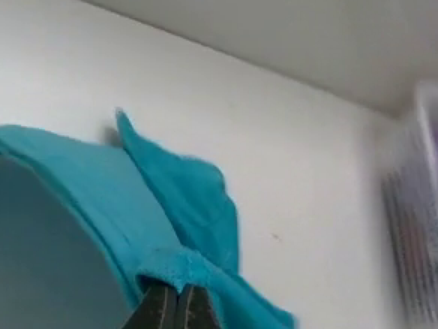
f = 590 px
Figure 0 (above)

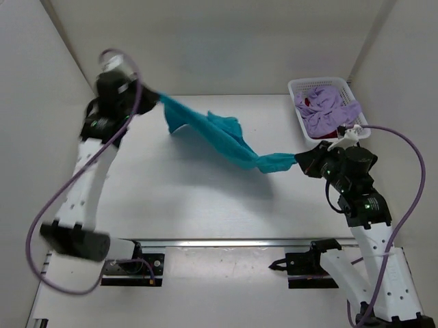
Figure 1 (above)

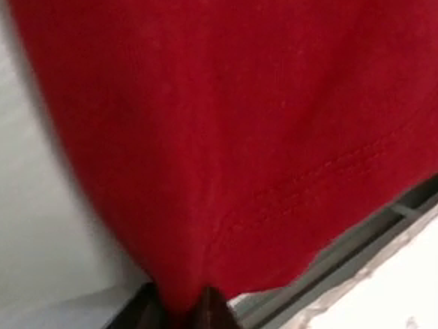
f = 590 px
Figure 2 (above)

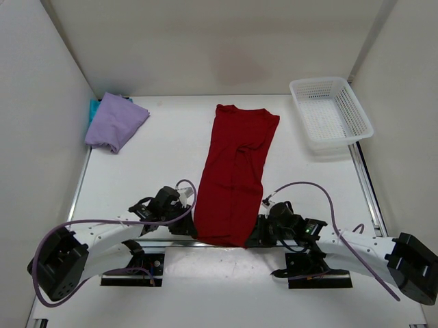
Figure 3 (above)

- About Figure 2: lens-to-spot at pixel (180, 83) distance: 121 millimetres
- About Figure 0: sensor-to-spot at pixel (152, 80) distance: 636 millimetres
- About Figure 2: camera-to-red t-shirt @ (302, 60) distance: 143 millimetres
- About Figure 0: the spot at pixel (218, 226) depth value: 586 millimetres
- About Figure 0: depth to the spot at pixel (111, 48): 622 millimetres
